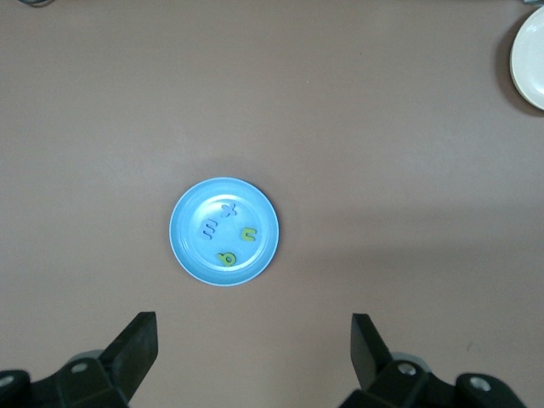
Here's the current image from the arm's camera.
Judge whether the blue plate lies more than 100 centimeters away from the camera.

No.

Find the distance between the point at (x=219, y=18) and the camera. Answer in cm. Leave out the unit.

60.1

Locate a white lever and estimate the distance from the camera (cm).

Not in this picture.

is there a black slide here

No.

